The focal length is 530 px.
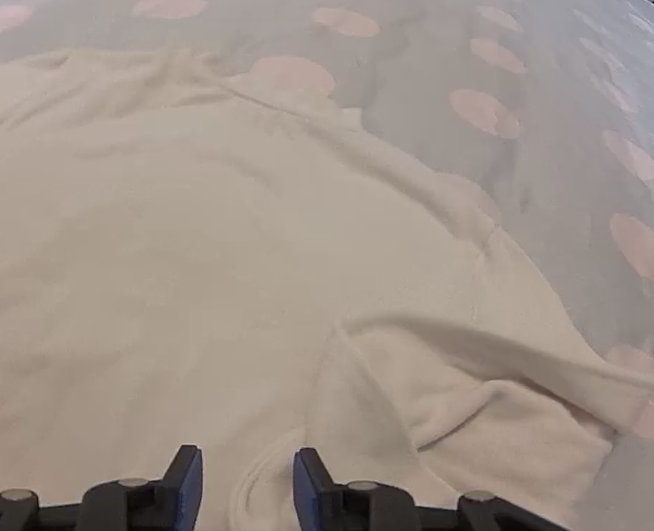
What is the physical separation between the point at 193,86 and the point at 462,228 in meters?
0.228

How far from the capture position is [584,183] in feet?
1.473

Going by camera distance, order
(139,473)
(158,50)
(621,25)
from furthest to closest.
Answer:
(621,25) → (158,50) → (139,473)

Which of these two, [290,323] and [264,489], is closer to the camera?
[264,489]

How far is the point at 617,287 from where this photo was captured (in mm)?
372

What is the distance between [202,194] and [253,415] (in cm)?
15.1

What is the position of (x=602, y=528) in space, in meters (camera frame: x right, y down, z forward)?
(0.161, 0.139, 0.246)

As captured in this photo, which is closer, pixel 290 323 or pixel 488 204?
pixel 290 323

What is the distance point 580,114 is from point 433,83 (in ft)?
0.604

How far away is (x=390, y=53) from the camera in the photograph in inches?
20.39

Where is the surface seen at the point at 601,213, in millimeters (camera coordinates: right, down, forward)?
(242, -52, 426)

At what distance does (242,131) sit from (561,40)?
1.864 ft

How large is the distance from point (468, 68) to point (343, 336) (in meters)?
0.389

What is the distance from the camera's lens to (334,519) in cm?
9.0

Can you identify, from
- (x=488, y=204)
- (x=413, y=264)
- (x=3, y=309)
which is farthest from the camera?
(x=488, y=204)

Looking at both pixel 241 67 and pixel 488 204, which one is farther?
pixel 241 67

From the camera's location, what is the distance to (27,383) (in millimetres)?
231

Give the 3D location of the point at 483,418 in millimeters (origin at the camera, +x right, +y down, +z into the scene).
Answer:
(82, 76, 261)

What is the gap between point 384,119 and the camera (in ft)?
1.427

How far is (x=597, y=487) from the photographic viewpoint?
10.30 inches

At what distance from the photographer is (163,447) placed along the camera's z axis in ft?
0.746

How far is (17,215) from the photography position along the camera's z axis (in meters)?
0.295

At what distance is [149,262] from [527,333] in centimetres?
22.5
